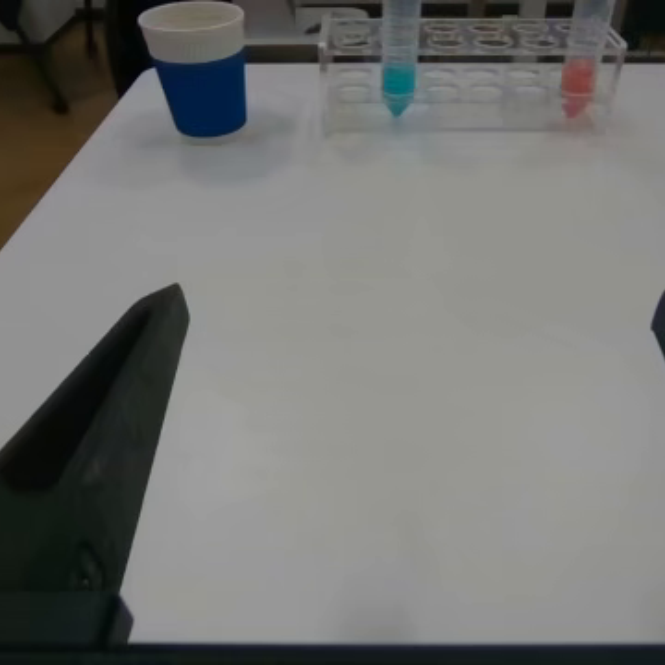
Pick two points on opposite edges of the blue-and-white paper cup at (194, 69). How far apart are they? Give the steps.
True size: about 6.3 cm
Opposite edges: (157, 71), (242, 68)
Size in pixels = sqrt((242 - 157)^2 + (71 - 68)^2) = 85 px
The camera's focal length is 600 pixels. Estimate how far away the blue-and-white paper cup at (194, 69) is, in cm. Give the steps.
Distance from the camera = focal length * true size / size in pixels = 600 * 6.3 / 85 = 44.5 cm
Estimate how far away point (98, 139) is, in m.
0.497
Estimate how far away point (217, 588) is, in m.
0.227
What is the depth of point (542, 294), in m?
0.352
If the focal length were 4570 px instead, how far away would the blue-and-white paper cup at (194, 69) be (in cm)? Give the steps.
Distance from the camera = focal length * true size / size in pixels = 4570 * 6.3 / 85 = 338.7 cm
